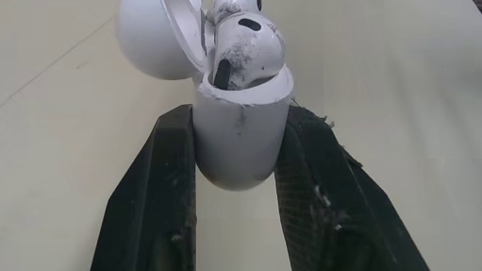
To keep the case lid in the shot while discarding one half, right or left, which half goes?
Right.
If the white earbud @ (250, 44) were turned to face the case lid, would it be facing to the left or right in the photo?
Left.
